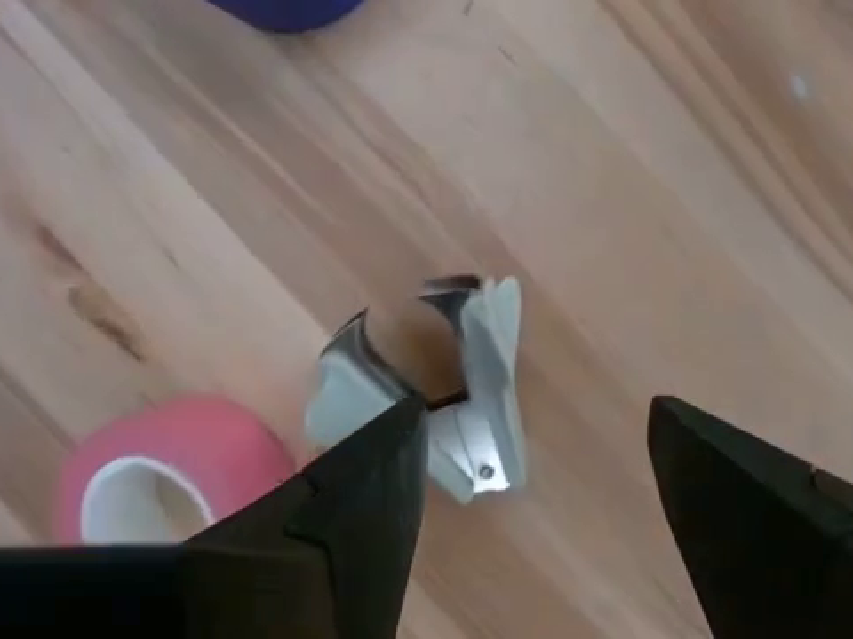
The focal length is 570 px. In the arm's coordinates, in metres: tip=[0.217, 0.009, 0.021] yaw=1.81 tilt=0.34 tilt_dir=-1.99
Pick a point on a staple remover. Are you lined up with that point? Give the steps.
Staple remover: pixel (493, 387)
Going straight down, the gripper lands at: (573, 373)
Error right in the image ≈ -0.016 m
Error up in the image ≈ 0.000 m
Image right, in the arm's axes = (cos(yaw), sin(yaw)) = (cos(1.81), sin(1.81)) = (-0.237, 0.972)
Image up, in the arm's axes = (-sin(yaw), cos(yaw)) = (-0.972, -0.237)
Move = error right × image right + error up × image up = -0.016 × (-0.237, 0.972) + 0.000 × (-0.972, -0.237) = (0.004, -0.016) m
New position = tip + move = (0.217, 0.009) + (0.004, -0.016) = (0.221, -0.007) m
Distance to move = √(0.004² + (-0.016)²) = 0.016 m
Lined up (within 0.02 m)? 0.016 < 0.02, so yes
